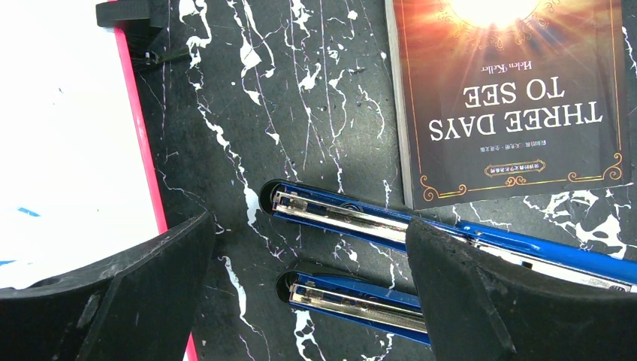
[request] Along the approach direction, how far is the book at pixel (x=507, y=67) past the fingertips?
[reply] 0.110 metres.
[request] how much do we shift the wrist sideways to center the fingers on the book at pixel (x=507, y=67)
[reply] Right by 0.129 metres.
